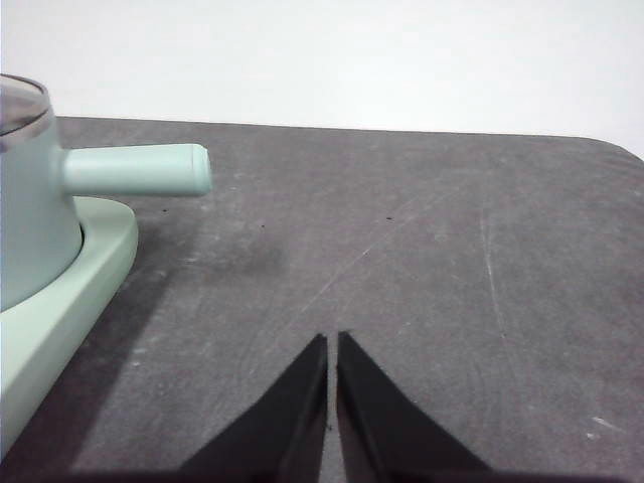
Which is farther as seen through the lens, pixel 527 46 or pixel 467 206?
pixel 527 46

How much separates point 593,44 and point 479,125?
18.0 centimetres

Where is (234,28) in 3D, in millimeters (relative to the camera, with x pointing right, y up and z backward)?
(-133, 297, -640)

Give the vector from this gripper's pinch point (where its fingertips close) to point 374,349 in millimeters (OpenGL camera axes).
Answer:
(29, -44, -180)

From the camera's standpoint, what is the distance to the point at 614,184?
1.829 feet

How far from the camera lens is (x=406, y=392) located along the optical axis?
27.3 cm

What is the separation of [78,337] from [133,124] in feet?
1.648

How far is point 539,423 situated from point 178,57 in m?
0.642

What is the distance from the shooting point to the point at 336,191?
51.2 cm

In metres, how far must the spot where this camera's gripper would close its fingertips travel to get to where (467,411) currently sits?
0.175

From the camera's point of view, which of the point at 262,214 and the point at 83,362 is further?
the point at 262,214

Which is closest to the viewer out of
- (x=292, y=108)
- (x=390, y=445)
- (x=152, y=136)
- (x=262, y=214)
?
(x=390, y=445)

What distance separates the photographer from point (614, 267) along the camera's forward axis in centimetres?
39.9

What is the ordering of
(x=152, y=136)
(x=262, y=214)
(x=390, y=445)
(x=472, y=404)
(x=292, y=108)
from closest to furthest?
(x=390, y=445)
(x=472, y=404)
(x=262, y=214)
(x=152, y=136)
(x=292, y=108)

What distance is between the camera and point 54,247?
10.19 inches

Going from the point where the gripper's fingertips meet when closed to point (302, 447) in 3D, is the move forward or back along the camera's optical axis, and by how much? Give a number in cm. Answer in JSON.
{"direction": "back", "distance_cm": 4.1}

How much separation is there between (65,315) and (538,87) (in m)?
0.672

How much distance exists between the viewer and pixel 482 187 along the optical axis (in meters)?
0.536

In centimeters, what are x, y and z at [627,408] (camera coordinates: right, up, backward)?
(17.7, -10.0, -27.0)

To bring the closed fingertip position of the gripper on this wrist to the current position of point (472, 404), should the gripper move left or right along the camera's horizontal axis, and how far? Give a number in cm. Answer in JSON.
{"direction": "right", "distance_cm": 8.3}

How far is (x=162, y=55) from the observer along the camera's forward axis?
25.97 inches

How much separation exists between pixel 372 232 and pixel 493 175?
0.222 meters

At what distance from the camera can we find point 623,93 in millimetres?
670

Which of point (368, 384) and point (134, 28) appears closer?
point (368, 384)

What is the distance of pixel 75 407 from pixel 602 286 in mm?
388

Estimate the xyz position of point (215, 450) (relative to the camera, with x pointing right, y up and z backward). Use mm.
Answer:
(-18, -33, -72)

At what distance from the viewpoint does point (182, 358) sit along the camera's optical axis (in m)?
0.289
